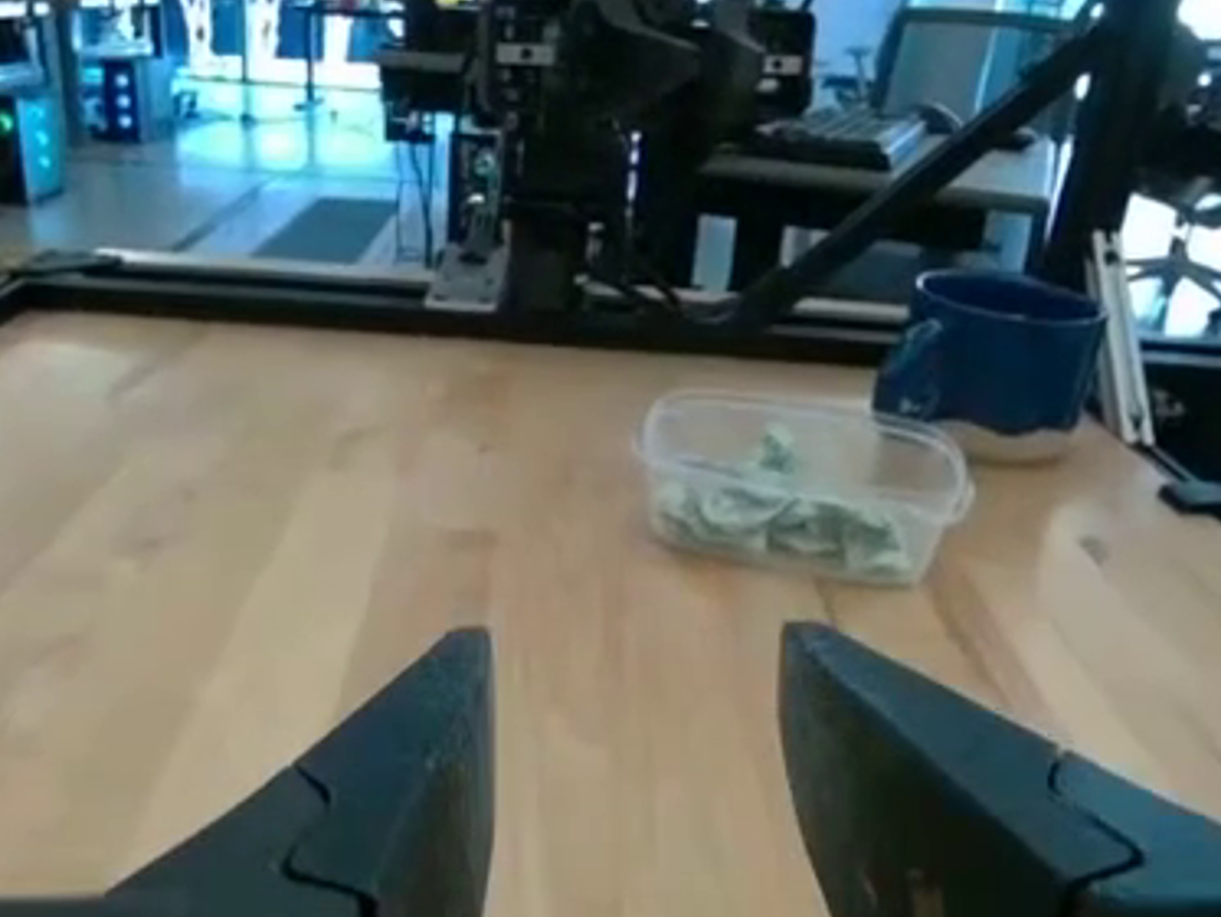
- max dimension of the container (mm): 138
